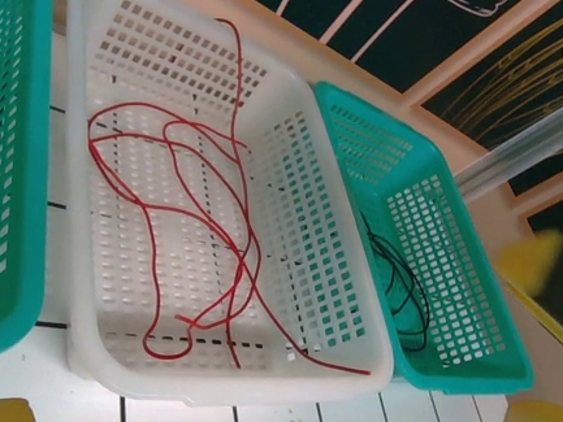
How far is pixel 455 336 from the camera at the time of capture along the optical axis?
62.5cm

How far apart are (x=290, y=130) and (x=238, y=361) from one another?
243 mm

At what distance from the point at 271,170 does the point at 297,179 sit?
0.037 m

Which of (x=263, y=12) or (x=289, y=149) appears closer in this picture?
(x=289, y=149)

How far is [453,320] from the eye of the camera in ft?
2.079

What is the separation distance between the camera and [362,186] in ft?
2.420

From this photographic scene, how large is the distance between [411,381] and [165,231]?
0.244m

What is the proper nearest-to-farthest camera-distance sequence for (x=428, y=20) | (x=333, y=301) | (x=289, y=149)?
1. (x=333, y=301)
2. (x=289, y=149)
3. (x=428, y=20)

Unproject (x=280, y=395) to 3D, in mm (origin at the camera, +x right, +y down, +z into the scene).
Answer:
(-1, 117, 319)

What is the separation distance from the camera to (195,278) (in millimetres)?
449

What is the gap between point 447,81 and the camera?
728 millimetres

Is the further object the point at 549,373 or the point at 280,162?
the point at 549,373

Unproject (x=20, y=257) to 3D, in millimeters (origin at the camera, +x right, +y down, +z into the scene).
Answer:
(-129, 23, 247)

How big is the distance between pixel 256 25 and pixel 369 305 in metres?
0.347

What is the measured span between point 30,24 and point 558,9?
0.610 m

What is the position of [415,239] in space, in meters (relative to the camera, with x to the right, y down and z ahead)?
(0.180, 0.039, 0.700)

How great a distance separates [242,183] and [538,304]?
14.06 inches

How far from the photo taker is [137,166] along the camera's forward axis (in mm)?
473

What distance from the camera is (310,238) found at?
478 millimetres

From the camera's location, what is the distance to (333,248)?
0.459m

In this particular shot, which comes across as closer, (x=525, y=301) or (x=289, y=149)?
(x=525, y=301)

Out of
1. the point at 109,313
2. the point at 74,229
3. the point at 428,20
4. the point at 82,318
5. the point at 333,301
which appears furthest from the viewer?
the point at 428,20

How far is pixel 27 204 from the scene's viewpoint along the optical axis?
26.3 centimetres
